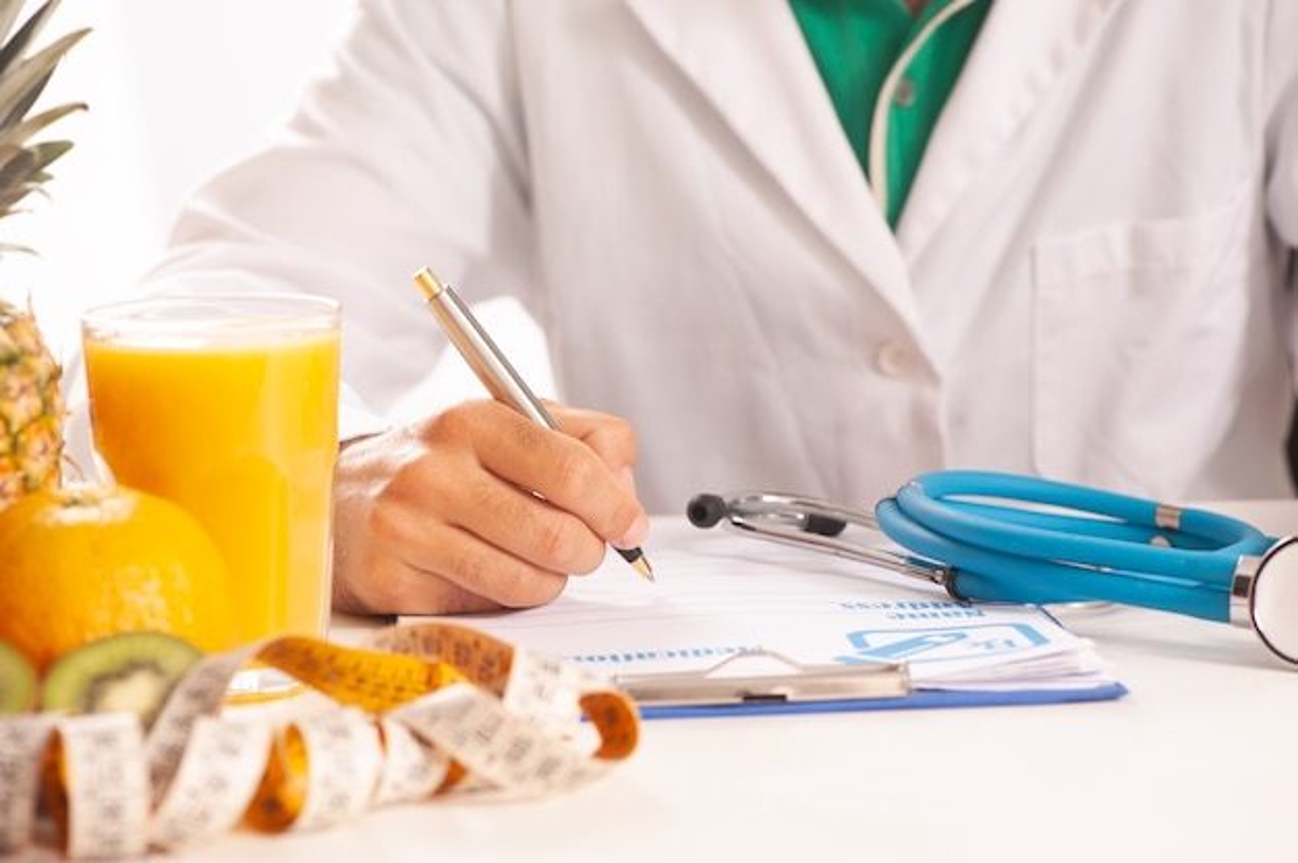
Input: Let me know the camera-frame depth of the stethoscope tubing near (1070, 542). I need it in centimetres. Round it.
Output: 84
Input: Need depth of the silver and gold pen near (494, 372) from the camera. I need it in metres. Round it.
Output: 0.90
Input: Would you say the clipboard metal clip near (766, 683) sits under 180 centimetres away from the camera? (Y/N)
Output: Y.
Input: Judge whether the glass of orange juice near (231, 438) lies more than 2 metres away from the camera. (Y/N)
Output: N.
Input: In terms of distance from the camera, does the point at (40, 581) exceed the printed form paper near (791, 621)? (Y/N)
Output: N.
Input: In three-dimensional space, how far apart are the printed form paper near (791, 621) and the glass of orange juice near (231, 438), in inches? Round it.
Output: 8
